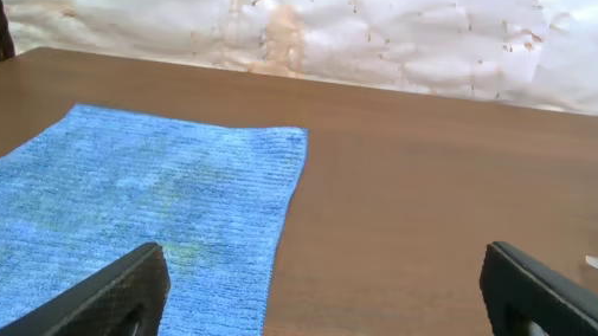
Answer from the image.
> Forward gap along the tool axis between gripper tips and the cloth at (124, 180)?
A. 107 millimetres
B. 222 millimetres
B.
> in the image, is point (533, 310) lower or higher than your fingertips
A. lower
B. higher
A.
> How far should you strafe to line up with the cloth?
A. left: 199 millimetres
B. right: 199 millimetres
A.
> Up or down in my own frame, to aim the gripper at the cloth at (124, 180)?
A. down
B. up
A.
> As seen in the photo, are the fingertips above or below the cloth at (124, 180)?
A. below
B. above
A.
